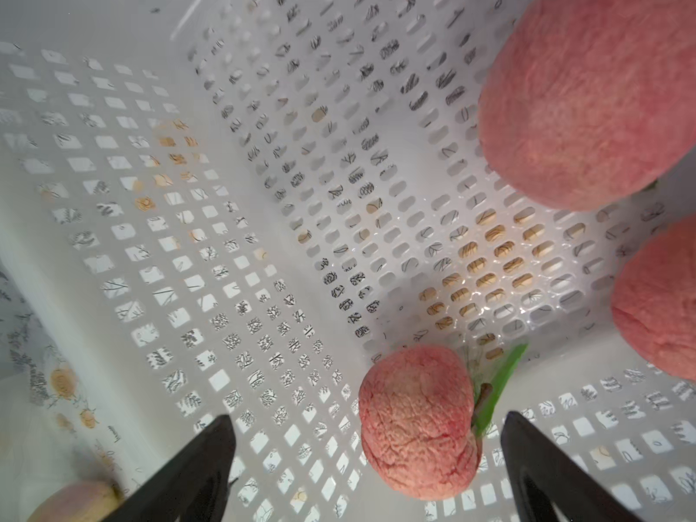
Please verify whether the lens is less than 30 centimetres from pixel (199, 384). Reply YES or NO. YES.
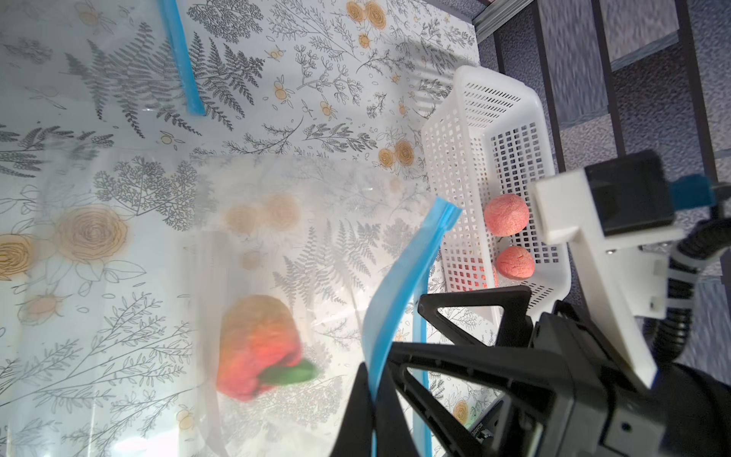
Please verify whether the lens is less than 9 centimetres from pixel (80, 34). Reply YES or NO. NO.
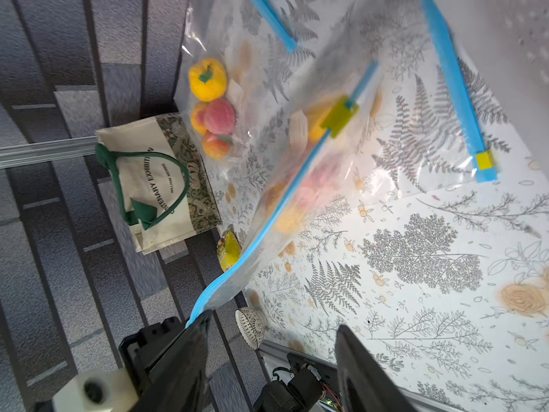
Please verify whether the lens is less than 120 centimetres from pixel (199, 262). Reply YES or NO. YES.
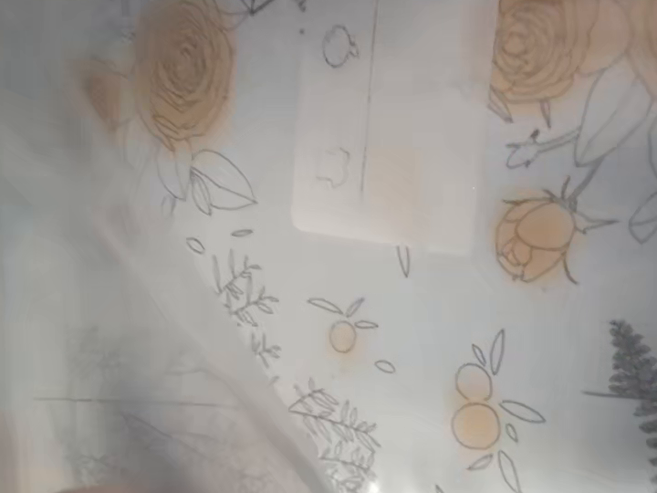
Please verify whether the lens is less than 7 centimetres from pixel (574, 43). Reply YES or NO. NO.
